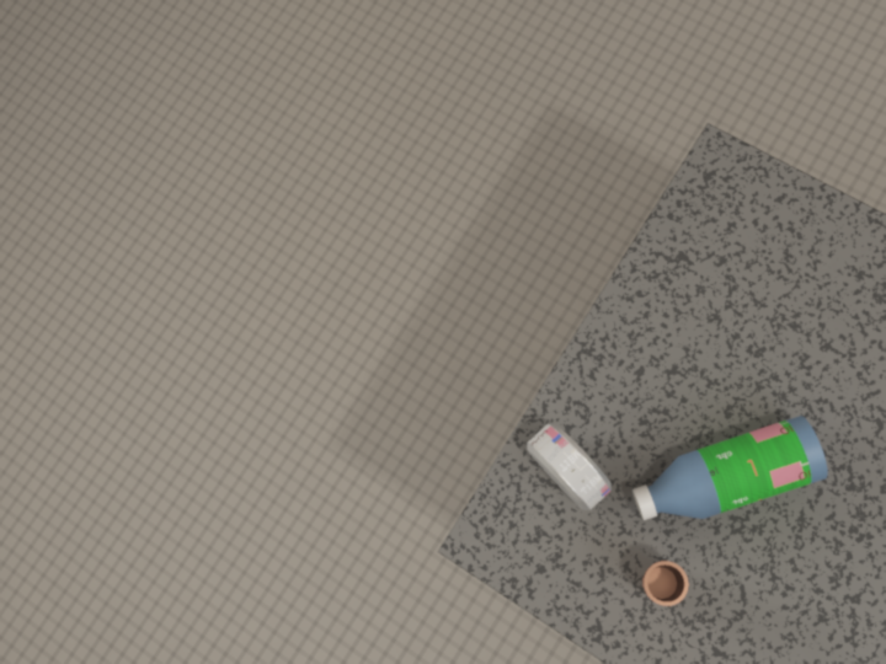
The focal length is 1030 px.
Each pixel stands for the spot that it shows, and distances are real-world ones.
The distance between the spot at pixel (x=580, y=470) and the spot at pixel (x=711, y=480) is 120 mm.
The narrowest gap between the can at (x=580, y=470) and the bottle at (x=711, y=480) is 21 mm.
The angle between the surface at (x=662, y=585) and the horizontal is 0 degrees.
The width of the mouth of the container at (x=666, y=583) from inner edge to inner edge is 32 mm.
